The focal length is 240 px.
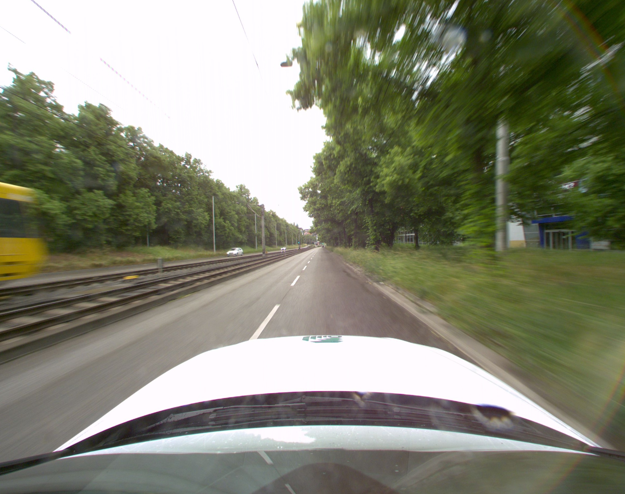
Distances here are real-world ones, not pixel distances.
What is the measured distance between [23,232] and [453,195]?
21.1 meters

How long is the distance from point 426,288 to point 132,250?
112 ft

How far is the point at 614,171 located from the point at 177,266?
1140 inches

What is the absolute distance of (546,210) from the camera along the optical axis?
40.6 feet

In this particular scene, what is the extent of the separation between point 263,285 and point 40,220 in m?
7.88

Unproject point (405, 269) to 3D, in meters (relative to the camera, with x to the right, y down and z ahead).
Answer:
(2.67, 0.63, 6.87)

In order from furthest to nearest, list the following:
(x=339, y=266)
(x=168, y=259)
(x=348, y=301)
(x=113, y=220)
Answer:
(x=168, y=259)
(x=113, y=220)
(x=339, y=266)
(x=348, y=301)

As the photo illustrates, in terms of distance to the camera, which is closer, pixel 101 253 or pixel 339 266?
pixel 339 266

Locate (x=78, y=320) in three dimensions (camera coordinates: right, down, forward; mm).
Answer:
(-4768, 1479, 5117)

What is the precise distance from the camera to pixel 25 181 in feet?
60.4

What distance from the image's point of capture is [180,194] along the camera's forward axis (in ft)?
129

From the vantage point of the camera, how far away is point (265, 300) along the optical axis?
21.9 feet

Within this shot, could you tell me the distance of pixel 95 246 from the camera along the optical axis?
78.7ft

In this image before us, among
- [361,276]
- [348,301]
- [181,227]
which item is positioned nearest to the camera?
[348,301]

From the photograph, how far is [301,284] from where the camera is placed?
943 cm

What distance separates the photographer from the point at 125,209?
2556cm

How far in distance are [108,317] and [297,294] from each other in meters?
4.46

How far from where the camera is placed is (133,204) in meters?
26.5

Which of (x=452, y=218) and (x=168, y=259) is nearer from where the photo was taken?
(x=452, y=218)

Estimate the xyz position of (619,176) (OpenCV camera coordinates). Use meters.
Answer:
(21.22, -4.77, 16.09)

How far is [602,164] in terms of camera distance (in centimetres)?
1365

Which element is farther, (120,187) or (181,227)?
(181,227)

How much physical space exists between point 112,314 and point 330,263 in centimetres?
1635
